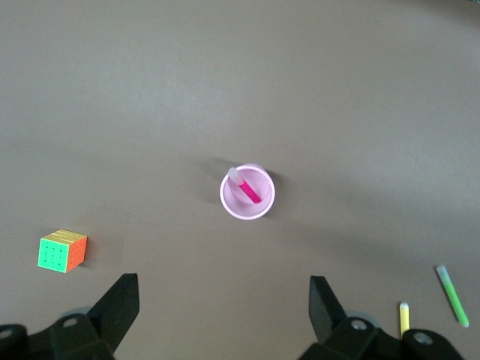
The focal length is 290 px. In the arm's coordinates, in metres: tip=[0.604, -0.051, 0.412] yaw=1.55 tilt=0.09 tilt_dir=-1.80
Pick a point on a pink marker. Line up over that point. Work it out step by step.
Pink marker: at (247, 187)
Spot straight below the gripper: (255, 201)
Error right in the picture ≈ -0.013 m
Error up in the picture ≈ 0.031 m
Picture right, in the arm's axes = (cos(yaw), sin(yaw)) = (cos(1.55), sin(1.55)) = (0.021, 1.000)
Picture up, in the arm's axes = (-sin(yaw), cos(yaw)) = (-1.000, 0.021)
Move = error right · picture right + error up · picture up = -0.013 · (0.021, 1.000) + 0.031 · (-1.000, 0.021) = (-0.031, -0.012) m
Target = tip + move = (0.604, -0.051) + (-0.031, -0.012) = (0.573, -0.063) m
Distance to move = √((-0.031)² + (-0.012)²) = 0.033 m
Lined up before the move (within 0.02 m)? 0.033 ≥ 0.02, so no
